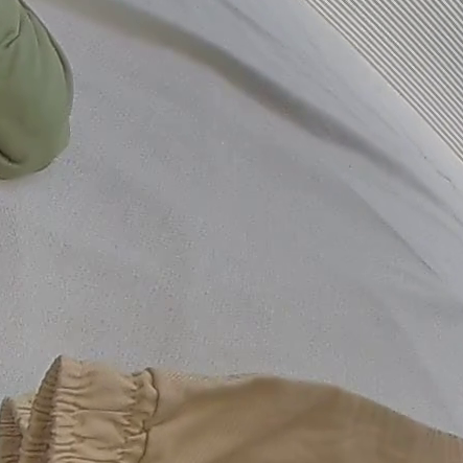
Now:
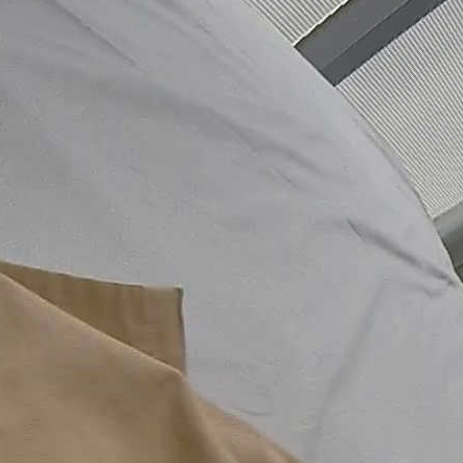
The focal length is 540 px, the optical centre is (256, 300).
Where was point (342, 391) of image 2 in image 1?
out of view
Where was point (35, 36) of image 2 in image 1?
[392, 266]
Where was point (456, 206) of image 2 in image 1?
out of view
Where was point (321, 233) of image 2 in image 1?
out of view
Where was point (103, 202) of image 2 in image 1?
[446, 401]
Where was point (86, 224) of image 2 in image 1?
[441, 419]
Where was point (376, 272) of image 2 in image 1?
out of view
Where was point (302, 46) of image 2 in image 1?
out of view
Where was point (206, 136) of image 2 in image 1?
out of view
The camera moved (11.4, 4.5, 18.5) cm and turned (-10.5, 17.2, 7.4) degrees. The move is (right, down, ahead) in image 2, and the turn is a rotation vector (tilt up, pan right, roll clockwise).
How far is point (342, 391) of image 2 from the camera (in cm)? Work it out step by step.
Match in image 1: out of view, so can't triangulate
Estimated depth: about 40.4 cm
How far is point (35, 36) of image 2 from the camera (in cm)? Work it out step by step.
Match in image 1: (392, 266)
Lens distortion: too large to triangulate
Estimated depth: about 32.9 cm
